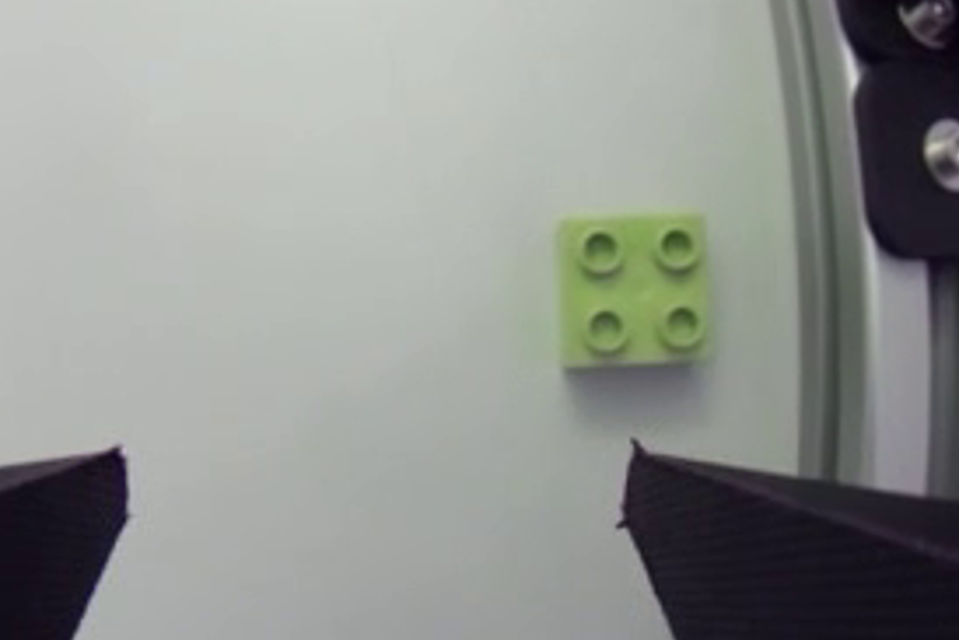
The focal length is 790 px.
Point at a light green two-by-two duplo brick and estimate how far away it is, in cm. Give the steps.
Position in the image: (635, 288)
Edges: (629, 214), (637, 365)
Size in the image = √((637 - 629)² + (365 - 214)²) = 151 px
Real size ≈ 3.2 cm
Distance from the camera = focal length · real size / size in the image = 790 · 3.2 / 151 = 16.7 cm
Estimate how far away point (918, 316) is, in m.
0.13
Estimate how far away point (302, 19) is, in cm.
19.6
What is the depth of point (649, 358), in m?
0.16
